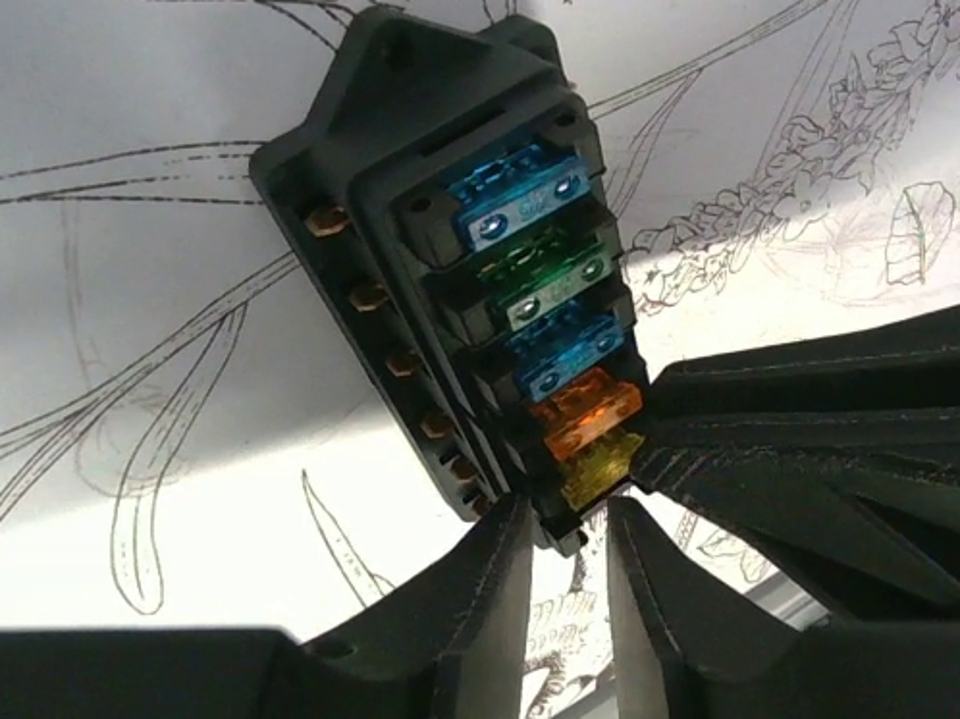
How far must I translate sideways so my jaws align with the fuse box at (461,243)? Reply in plain English.
=> Roughly 9 mm to the left for the fuse box at (461,243).
